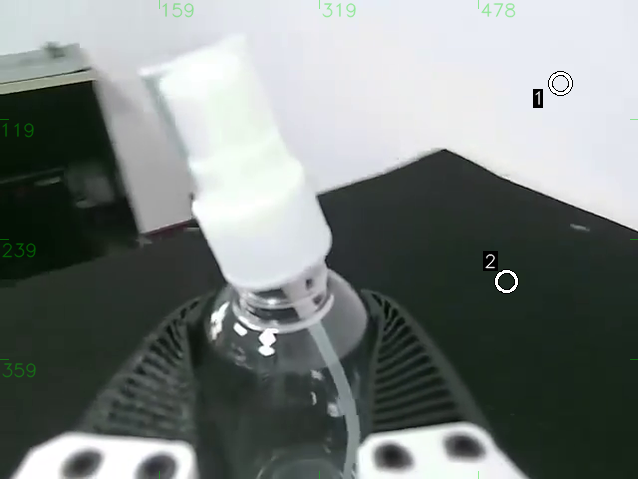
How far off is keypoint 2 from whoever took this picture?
12.7 inches.
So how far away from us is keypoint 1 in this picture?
16.0 inches.
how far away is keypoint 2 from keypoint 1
8.1 inches.
